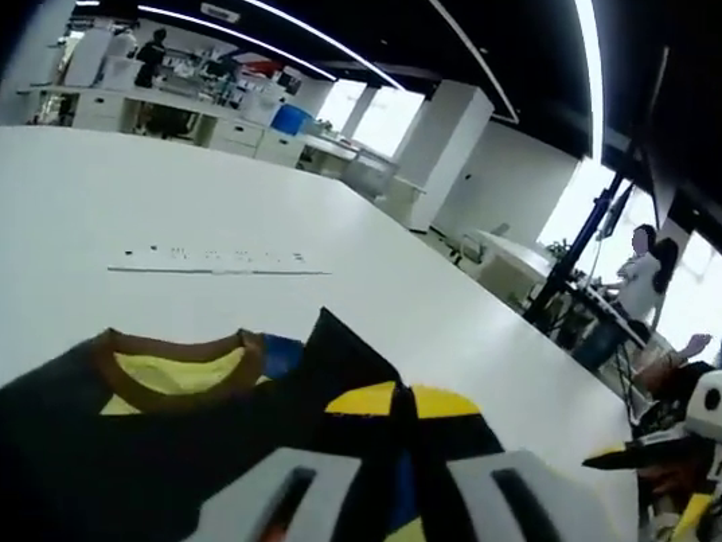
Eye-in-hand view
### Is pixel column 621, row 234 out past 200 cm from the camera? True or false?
true

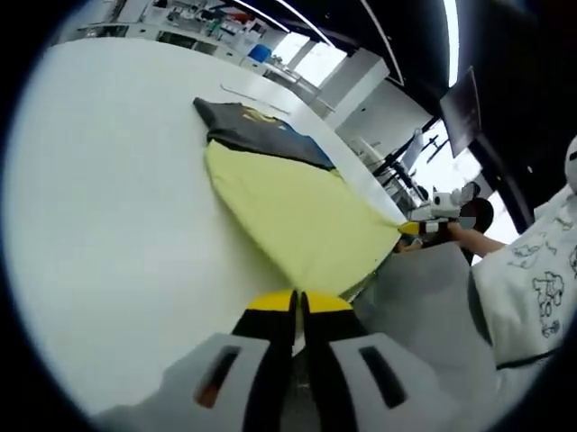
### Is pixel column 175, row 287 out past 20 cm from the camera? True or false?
false

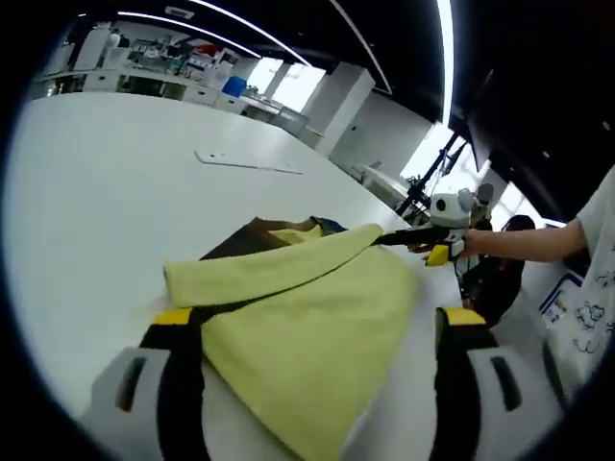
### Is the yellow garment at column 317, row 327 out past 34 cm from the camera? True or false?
false

